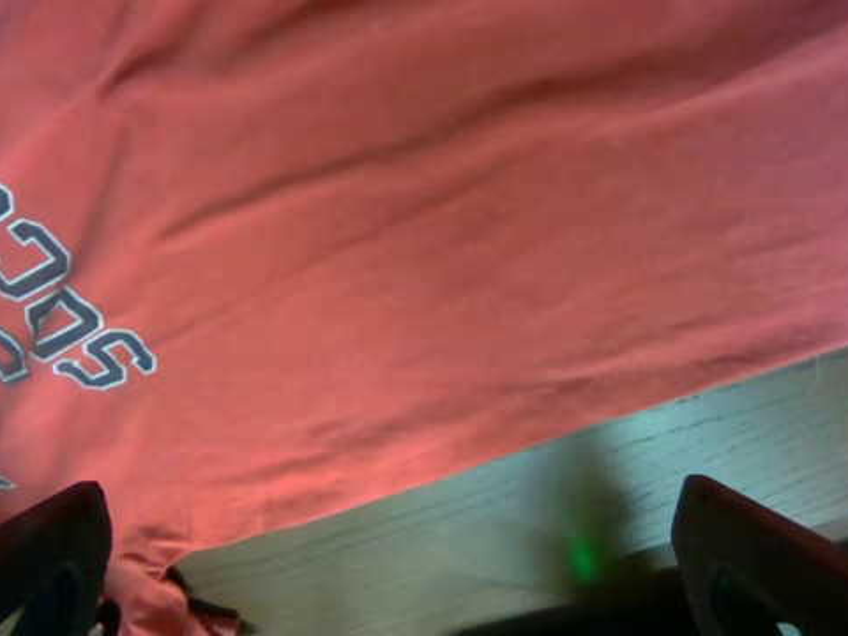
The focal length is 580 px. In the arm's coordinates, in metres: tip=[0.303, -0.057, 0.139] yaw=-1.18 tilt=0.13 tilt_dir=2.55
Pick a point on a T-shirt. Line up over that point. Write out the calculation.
T-shirt: at (272, 249)
Where the gripper would land: (431, 220)
Gap right in the picture: about -0.067 m
Gap up in the picture: about -0.017 m
Picture right, in the arm's axes = (cos(yaw), sin(yaw)) = (cos(-1.18), sin(-1.18)) = (0.381, -0.925)
Picture up, in the arm's axes = (-sin(yaw), cos(yaw)) = (0.925, 0.381)
Move = gap right * picture right + gap up * picture up = -0.067 * (0.381, -0.925) + (-0.017) * (0.925, 0.381) = (-0.041, 0.055) m
Target = tip + move = (0.303, -0.057) + (-0.041, 0.055) = (0.262, -0.002) m
Length of the move = sqrt((-0.041)^2 + 0.055^2) = 0.069 m
Already lined up (within 0.02 m)? 0.069 >= 0.02, so no
